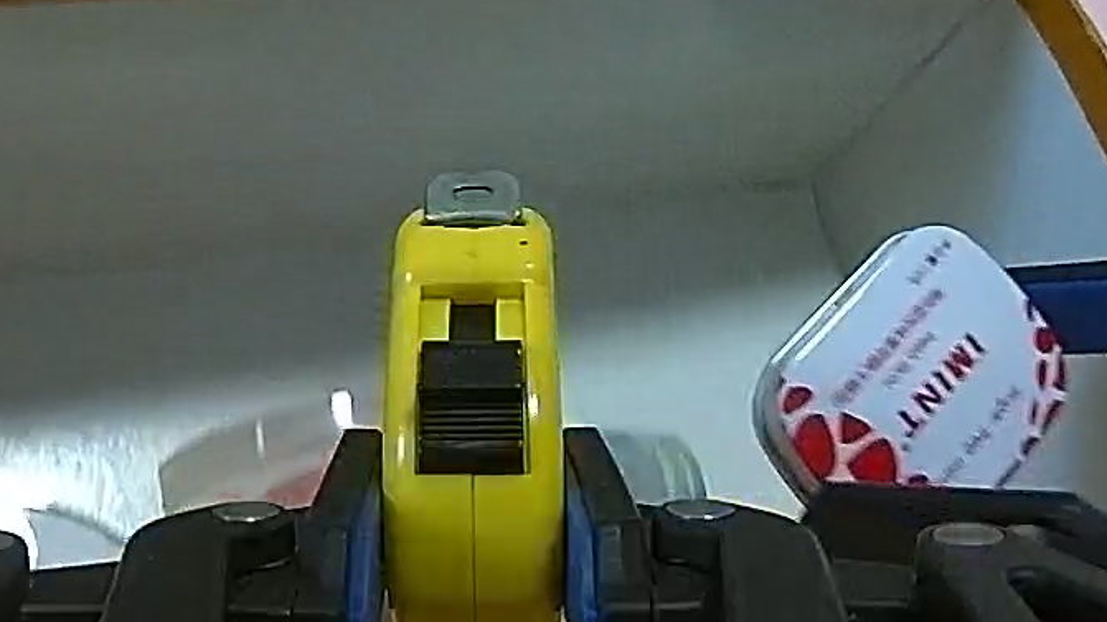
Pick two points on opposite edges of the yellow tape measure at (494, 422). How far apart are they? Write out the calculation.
Real span ~ 1.9 cm
Edges: (383, 422), (560, 422)
Span in the image = 560 - 383 = 177 px
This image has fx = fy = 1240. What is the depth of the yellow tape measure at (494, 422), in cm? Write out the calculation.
Distance = focal length * real span / span in the image = 1240 * 1.9 / 177 = 13.3 cm
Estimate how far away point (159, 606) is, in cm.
8.5
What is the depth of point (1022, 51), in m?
0.293
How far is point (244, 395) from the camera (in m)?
0.266
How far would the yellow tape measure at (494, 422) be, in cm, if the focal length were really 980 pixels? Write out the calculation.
Distance = focal length * real span / span in the image = 980 * 1.9 / 177 = 10.5 cm
